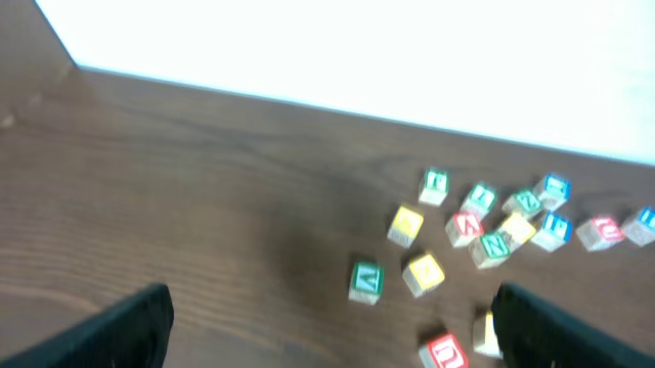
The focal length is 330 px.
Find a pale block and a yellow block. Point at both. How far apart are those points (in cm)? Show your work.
Pale block: pixel (407, 220), depth ≈ 39.1 cm
Yellow block: pixel (426, 270), depth ≈ 35.8 cm
Gap in the image plane ≈ 5.2 cm
Depth gap = 39.1 − 35.8 = 3.3 cm
Total distance = √(gap in the image plane² + depth gap²) = √(5.2² + 3.3²) = 6.2 cm
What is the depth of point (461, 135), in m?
0.522
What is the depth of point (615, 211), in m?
0.458
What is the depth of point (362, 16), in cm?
41.3
